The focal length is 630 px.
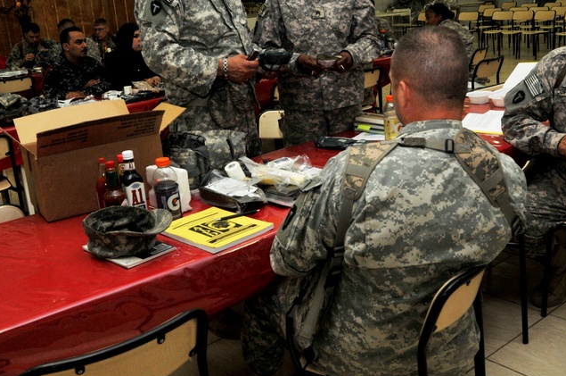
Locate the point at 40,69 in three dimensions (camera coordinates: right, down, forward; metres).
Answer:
(-2.90, -1.42, 7.60)

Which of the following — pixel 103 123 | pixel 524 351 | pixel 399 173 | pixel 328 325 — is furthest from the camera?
pixel 524 351

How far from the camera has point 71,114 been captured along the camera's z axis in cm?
233

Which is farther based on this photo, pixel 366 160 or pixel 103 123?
pixel 103 123

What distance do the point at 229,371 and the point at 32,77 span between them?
209 inches

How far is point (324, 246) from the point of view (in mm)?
1599

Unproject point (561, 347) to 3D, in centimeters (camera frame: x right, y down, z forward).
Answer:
(115, 66, 259)

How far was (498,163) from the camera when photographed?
5.10 feet

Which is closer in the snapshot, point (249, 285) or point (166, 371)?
point (166, 371)

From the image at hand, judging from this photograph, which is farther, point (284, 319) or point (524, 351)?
point (524, 351)

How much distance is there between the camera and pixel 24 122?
7.17 feet

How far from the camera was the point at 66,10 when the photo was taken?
9.42 metres

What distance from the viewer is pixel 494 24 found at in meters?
14.0

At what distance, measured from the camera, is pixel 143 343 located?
4.65 feet

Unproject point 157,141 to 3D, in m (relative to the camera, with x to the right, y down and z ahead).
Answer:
(-0.45, -0.17, 2.28)

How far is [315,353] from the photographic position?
1792 millimetres

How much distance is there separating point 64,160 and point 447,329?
1.32m

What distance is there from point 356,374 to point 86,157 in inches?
44.7

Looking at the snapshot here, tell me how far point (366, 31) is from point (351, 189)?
2.04m

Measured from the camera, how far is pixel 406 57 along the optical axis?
1.58 metres

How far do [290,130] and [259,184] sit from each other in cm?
120

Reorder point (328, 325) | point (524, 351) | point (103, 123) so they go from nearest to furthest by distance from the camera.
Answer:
point (328, 325), point (103, 123), point (524, 351)

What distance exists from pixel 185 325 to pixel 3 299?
0.52m
